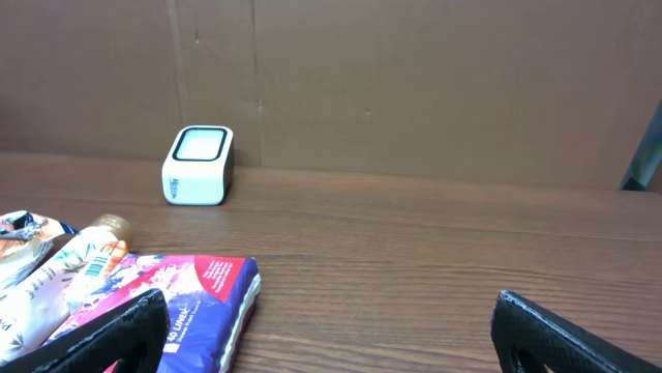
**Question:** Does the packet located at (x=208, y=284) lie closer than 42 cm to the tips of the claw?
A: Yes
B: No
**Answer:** A

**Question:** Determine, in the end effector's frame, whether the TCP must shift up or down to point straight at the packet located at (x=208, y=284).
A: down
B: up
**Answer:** A

